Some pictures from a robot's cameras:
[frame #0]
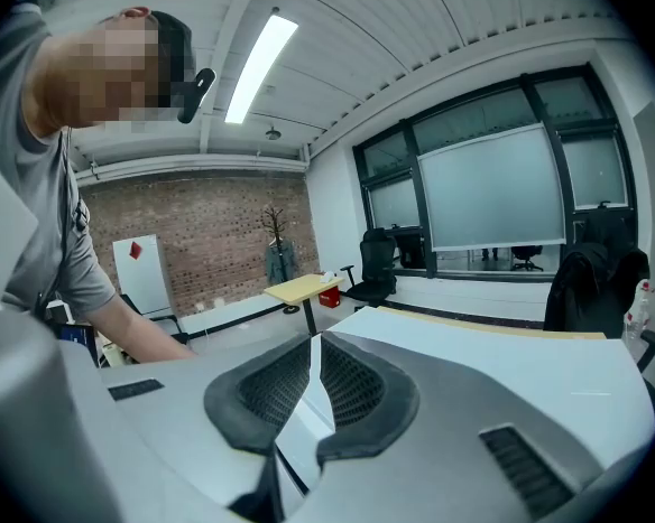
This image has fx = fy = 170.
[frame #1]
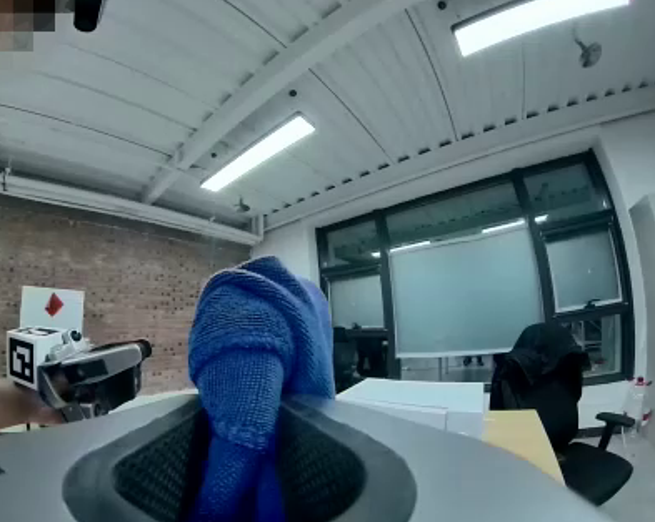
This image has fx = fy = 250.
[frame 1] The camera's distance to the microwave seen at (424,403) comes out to 2.4 feet.
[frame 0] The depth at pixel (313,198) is 10.8 feet.
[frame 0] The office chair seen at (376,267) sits 7.4 feet from the camera.
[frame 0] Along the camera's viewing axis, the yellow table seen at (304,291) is 4.9 feet out.
